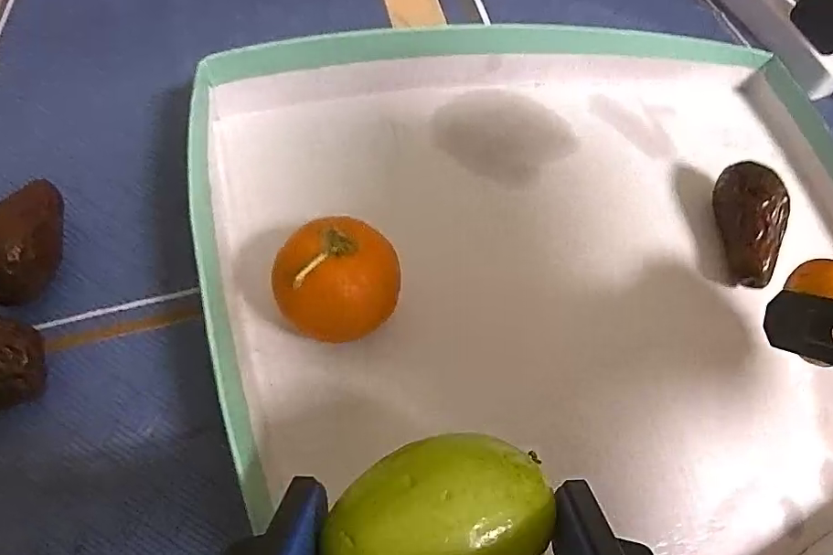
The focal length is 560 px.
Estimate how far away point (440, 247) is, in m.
0.18
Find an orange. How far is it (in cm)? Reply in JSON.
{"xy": [334, 278], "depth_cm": 14.1}
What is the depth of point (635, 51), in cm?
22.2
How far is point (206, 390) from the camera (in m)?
0.15
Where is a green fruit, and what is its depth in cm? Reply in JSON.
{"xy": [441, 529], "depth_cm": 9.7}
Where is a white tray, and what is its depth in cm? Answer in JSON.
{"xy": [538, 175], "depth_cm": 20.4}
